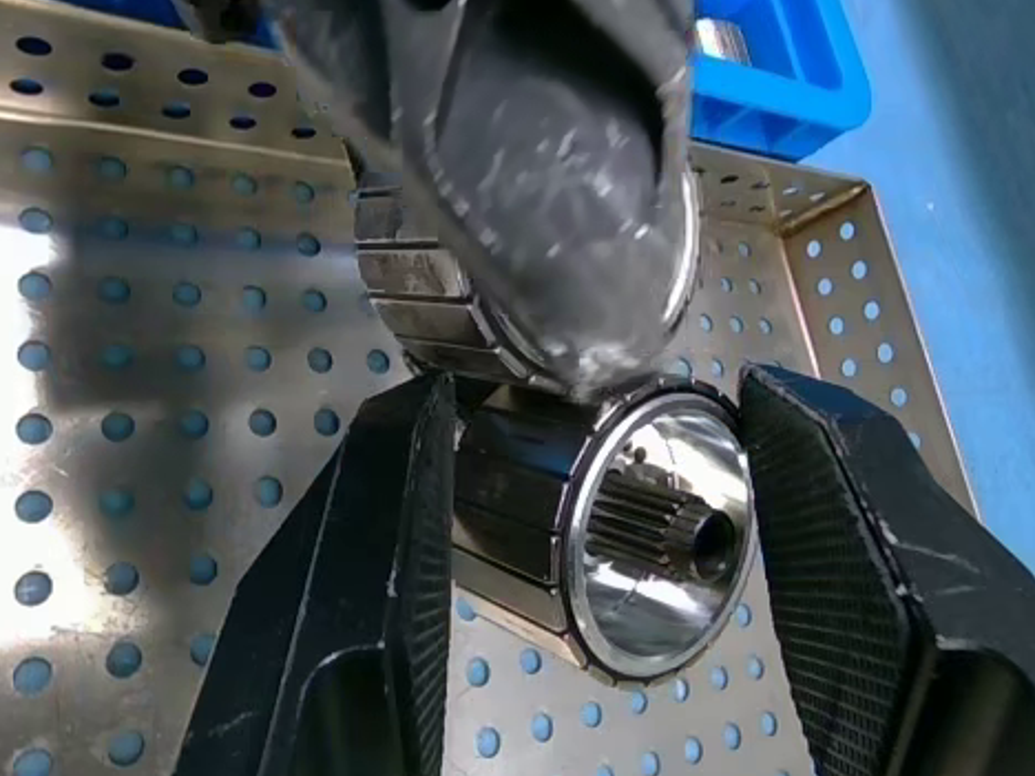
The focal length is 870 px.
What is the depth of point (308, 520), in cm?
7.1
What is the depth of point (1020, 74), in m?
0.47
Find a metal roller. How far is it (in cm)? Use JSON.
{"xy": [604, 518], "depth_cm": 10.0}
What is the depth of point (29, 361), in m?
0.17
